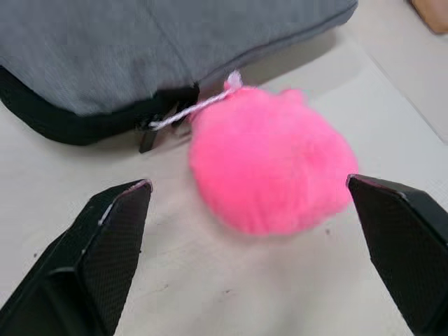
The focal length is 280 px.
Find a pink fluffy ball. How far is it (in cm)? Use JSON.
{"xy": [269, 171], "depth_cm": 13.0}
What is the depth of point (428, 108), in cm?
26.9
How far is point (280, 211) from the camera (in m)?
0.129
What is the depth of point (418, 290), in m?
0.066
